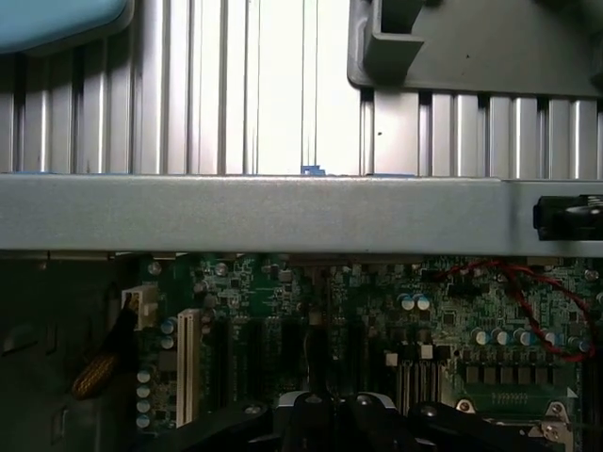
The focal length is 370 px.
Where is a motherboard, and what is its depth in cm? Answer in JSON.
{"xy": [224, 320], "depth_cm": 22.8}
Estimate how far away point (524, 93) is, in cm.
24.6
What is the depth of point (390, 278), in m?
0.229
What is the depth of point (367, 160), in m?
0.251
